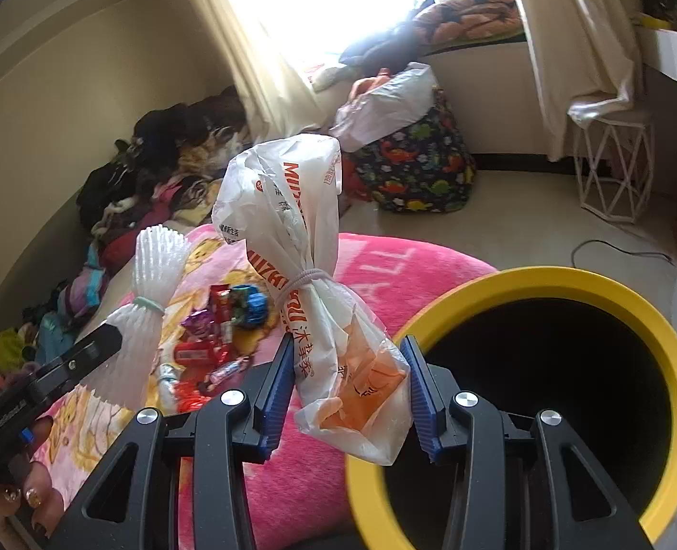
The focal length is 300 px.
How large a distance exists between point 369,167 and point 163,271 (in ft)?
3.698

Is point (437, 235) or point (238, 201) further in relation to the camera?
point (437, 235)

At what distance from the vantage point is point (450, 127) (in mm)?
1023

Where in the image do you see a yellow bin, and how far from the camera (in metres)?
(591, 286), 0.177 metres

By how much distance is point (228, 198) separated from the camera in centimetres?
14.3

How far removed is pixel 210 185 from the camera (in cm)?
161.0

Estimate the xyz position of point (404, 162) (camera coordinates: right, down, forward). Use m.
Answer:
(0.253, -0.434, 1.053)

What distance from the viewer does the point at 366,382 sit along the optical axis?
10.4 centimetres

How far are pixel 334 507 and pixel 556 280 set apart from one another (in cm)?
27.6

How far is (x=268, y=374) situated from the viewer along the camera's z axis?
0.302 ft

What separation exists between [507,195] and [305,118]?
1.210 meters

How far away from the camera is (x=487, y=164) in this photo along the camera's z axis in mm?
1253

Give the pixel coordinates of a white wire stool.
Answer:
(610, 166)

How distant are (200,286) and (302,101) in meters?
1.431

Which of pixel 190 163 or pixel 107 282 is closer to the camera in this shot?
pixel 107 282

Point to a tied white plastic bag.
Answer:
(299, 224)

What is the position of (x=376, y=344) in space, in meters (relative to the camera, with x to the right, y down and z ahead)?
(0.014, 0.026, 0.105)

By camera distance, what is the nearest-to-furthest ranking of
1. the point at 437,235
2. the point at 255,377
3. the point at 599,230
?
the point at 255,377 < the point at 599,230 < the point at 437,235

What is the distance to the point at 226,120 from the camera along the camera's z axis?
61.90 inches

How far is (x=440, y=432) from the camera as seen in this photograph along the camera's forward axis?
0.070 metres
